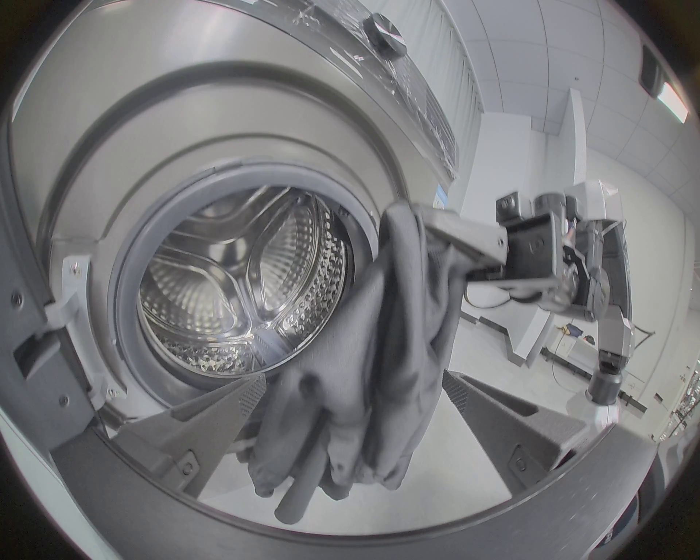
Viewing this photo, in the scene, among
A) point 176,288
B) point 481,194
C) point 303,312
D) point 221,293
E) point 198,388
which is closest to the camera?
point 198,388

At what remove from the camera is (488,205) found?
1954mm

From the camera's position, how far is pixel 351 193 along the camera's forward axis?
7.45 inches

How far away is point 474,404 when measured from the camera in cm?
6.7

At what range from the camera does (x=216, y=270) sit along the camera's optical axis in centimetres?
37.0

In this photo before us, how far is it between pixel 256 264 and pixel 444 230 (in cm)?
43.2

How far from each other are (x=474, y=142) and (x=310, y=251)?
2.751 meters

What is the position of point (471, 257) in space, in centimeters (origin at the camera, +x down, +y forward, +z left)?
(-1.6, 12.7, -9.2)

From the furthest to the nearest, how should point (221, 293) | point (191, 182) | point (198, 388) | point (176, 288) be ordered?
point (221, 293) → point (176, 288) → point (198, 388) → point (191, 182)

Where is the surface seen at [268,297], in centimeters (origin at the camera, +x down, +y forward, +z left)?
(5.3, 50.7, 23.0)

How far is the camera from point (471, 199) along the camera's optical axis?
6.799 ft

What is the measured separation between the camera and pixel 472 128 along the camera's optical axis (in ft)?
5.503

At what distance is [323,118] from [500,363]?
193.7cm

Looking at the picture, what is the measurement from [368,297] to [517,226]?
6.07 inches

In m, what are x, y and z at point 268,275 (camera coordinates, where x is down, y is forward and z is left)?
(-0.009, 0.477, 0.217)

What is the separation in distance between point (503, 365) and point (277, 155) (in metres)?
1.950

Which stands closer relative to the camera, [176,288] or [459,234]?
[459,234]

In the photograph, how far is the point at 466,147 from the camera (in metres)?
1.699

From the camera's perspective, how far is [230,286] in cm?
40.7

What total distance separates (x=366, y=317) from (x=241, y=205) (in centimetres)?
39.5

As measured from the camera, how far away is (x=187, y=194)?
9.3 cm

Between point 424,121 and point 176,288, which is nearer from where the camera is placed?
point 424,121

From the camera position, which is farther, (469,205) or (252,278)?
(469,205)
